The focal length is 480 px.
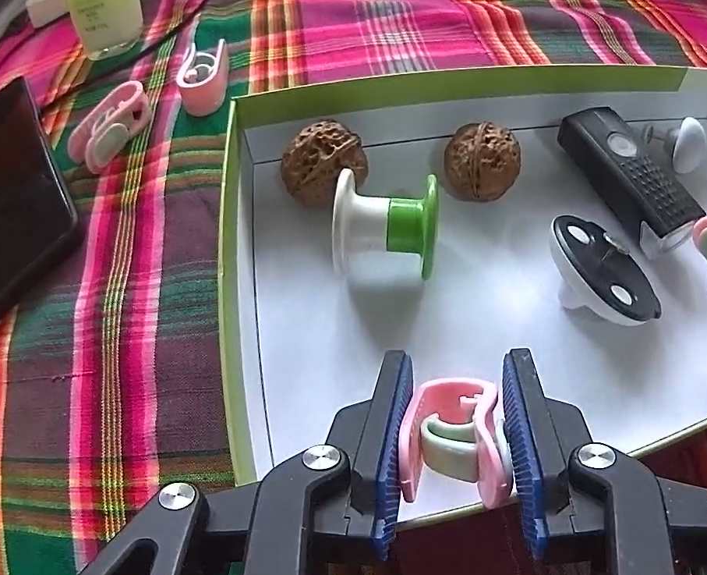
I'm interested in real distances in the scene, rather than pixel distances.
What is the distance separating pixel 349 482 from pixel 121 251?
0.14m

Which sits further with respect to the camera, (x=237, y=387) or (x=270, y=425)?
(x=270, y=425)

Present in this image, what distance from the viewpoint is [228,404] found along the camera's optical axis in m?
0.11

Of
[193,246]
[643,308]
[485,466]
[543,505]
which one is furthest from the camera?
[193,246]

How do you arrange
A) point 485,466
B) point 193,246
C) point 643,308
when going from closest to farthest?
point 485,466, point 643,308, point 193,246

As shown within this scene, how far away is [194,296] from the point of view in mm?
165

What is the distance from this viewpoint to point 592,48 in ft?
0.75

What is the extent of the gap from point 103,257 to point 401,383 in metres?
0.14

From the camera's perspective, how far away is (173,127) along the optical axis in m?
0.21

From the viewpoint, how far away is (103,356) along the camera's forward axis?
0.512 ft

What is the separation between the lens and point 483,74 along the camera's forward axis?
16.6 centimetres

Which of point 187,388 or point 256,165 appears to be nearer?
point 187,388

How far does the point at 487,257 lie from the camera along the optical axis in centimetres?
16.2

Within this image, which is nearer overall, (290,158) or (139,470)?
(139,470)

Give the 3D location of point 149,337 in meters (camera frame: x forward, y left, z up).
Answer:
(0.158, 0.072, -0.018)

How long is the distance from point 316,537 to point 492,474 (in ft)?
0.14

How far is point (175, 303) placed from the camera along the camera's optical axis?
16.4cm

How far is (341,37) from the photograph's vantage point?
0.783 feet

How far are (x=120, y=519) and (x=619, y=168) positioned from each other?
211 millimetres

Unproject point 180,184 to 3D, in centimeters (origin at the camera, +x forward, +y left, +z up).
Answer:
(19.0, 7.4, 4.1)

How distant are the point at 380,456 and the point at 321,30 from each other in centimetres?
23.7

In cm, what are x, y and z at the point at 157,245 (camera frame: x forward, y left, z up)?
(17.7, 7.8, 1.5)

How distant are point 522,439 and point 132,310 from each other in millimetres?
139
